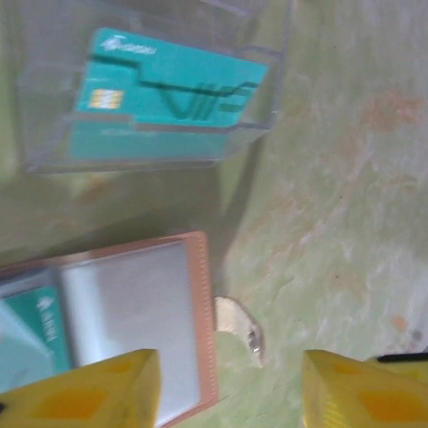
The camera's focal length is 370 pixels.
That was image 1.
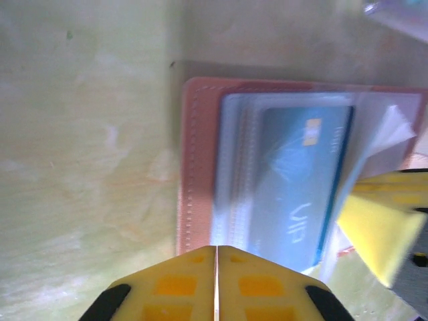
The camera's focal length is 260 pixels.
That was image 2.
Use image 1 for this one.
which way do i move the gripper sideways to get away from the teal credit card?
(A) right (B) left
(A)
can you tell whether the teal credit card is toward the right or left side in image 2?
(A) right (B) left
(A)
